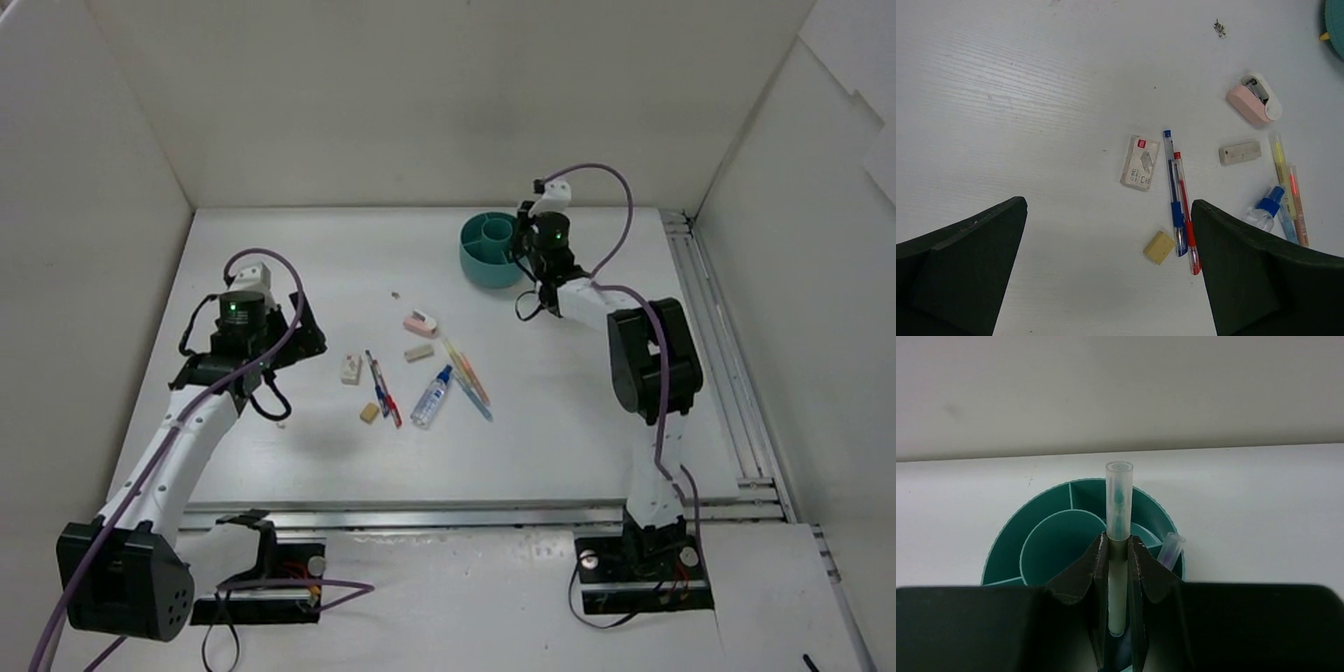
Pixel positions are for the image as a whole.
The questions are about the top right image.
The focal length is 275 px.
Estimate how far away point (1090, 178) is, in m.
0.30
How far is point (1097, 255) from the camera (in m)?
0.30
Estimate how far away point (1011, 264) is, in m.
0.13
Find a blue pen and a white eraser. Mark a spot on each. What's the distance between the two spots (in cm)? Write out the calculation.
Blue pen: at (1171, 175), depth ≈ 32.0 cm
White eraser: at (1141, 162), depth ≈ 29.7 cm
Gap across the image ≈ 4.1 cm
Depth gap = 32.0 - 29.7 = 2.3 cm
Distance = sqrt(gap across the image^2 + depth gap^2) = sqrt(4.1^2 + 2.3^2) = 4.7 cm
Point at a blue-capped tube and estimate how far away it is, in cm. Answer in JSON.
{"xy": [1264, 214], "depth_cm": 33.4}
